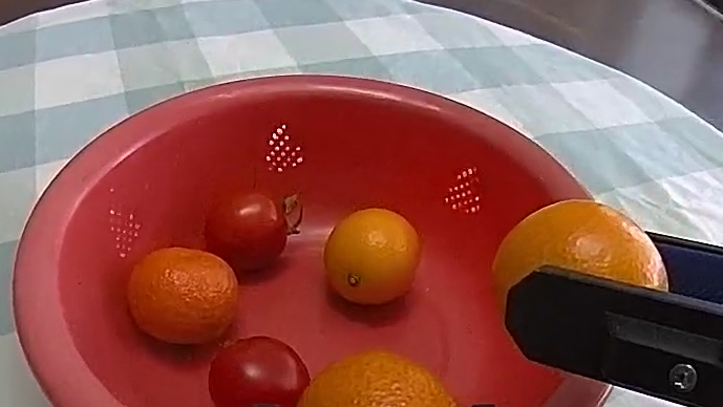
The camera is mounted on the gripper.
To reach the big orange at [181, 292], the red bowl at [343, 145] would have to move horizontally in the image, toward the left.
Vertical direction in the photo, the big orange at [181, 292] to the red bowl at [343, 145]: up.
